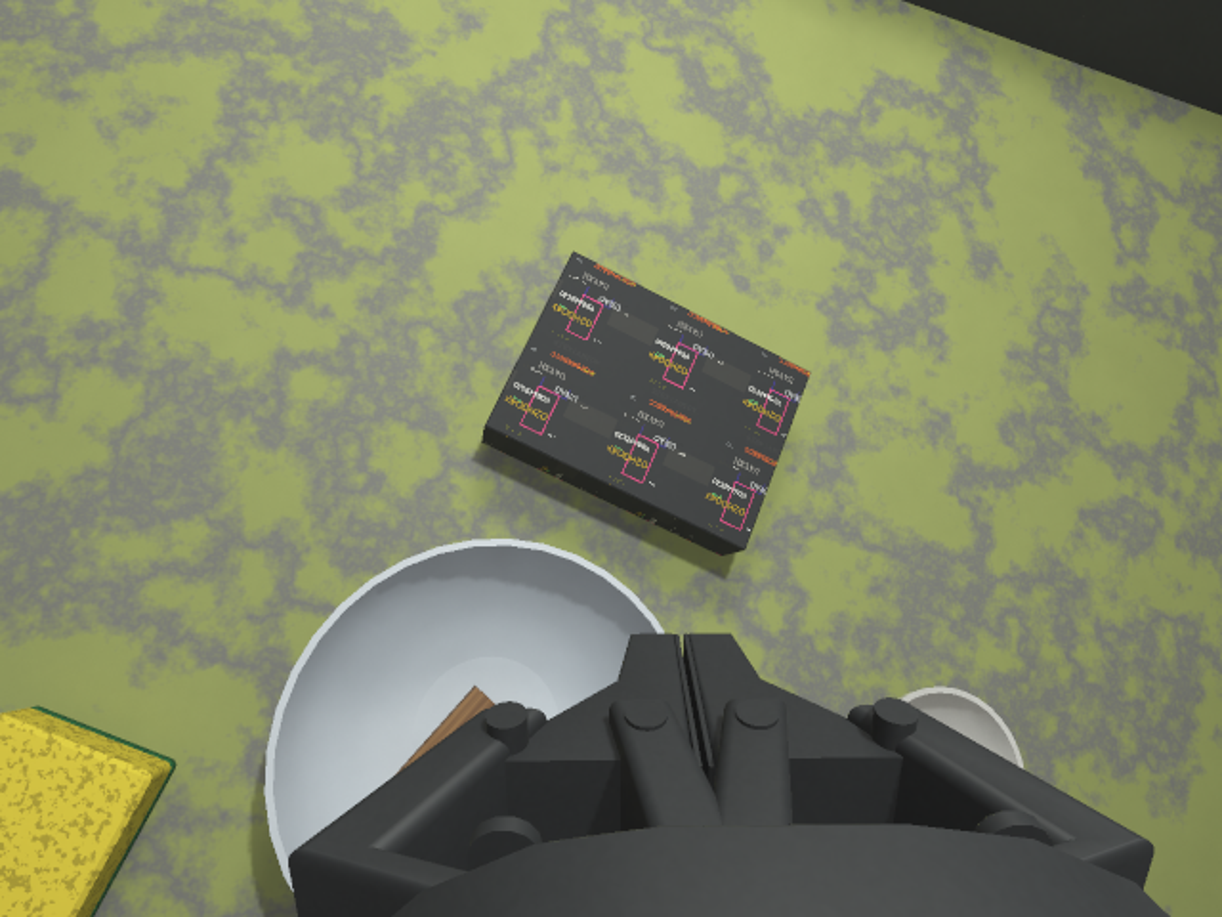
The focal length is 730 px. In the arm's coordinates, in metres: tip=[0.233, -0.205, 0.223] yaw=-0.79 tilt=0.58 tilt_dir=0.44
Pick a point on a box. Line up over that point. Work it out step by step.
Box: pixel (648, 407)
Going straight down, the gripper lands at: (513, 639)
Gap right in the image ≈ 0.065 m
Gap up in the image ≈ 0.116 m
Image right, in the arm's axes = (cos(yaw), sin(yaw)) = (cos(-0.79), sin(-0.79)) = (0.704, -0.710)
Image up, in the arm's axes = (-sin(yaw), cos(yaw)) = (0.710, 0.704)
Move = gap right × image right + gap up × image up = 0.065 × (0.704, -0.710) + 0.116 × (0.710, 0.704) = (0.128, 0.036) m
Target = tip + move = (0.233, -0.205) + (0.128, 0.036) = (0.361, -0.169) m
Length of the move = √(0.128² + 0.036²) = 0.133 m
Lined up before the move (within 0.02 m)? 0.133 ≥ 0.02, so no
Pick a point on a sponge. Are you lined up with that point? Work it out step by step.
Sponge: pixel (69, 810)
Going straight down, the gripper lands at: (513, 639)
Gap right in the image ≈ -0.177 m
Gap up in the image ≈ -0.062 m
Image right, in the arm's axes = (cos(yaw), sin(yaw)) = (cos(-0.79), sin(-0.79)) = (0.704, -0.710)
Image up, in the arm's axes = (-sin(yaw), cos(yaw)) = (0.710, 0.704)
Move = gap right × image right + gap up × image up = -0.177 × (0.704, -0.710) + (-0.062) × (0.710, 0.704) = (-0.169, 0.082) m
Target = tip + move = (0.233, -0.205) + (-0.169, 0.082) = (0.064, -0.123) m
Length of the move = √((-0.169)² + 0.082²) = 0.188 m
Lined up (within 0.02 m)? 0.188 ≥ 0.02, so no
